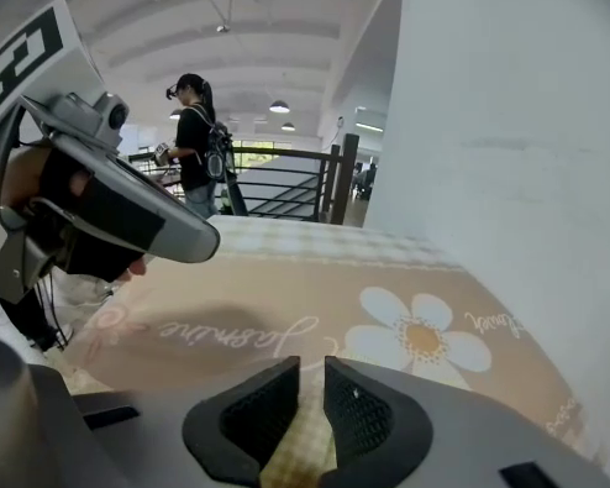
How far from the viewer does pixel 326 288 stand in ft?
0.77

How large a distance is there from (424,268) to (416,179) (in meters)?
0.41

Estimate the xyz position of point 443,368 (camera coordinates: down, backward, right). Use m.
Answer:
(0.116, -0.129, 0.134)

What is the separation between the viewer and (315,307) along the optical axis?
0.20 metres

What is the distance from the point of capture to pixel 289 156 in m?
1.95

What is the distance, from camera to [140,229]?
0.07 metres

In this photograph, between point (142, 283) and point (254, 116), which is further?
point (254, 116)

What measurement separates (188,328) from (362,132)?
195.89 inches

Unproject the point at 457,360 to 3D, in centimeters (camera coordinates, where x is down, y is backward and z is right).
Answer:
(11.5, -13.6, 15.8)

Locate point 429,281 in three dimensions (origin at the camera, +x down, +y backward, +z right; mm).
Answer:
(58, -274, 209)

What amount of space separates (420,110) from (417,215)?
1.308 ft

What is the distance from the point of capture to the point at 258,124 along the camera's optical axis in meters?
4.88

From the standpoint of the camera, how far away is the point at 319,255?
0.32 meters

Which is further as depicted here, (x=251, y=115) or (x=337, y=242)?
(x=251, y=115)

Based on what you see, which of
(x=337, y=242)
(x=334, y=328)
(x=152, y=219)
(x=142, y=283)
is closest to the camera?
(x=152, y=219)

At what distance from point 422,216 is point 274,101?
17.945 feet

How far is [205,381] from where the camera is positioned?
10.9 cm

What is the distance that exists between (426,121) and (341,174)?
161.9cm

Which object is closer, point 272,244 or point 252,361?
point 252,361

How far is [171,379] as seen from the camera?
0.10 meters

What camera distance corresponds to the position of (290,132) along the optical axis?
4943 millimetres

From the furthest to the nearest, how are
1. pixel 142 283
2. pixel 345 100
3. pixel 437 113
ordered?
pixel 345 100 > pixel 437 113 > pixel 142 283

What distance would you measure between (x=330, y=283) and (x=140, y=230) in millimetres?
215
